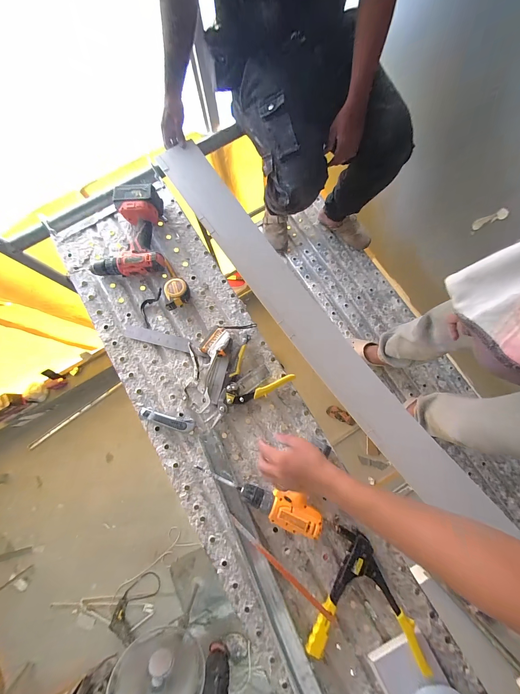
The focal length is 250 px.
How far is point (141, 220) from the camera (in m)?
0.66
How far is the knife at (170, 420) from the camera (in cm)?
62.9
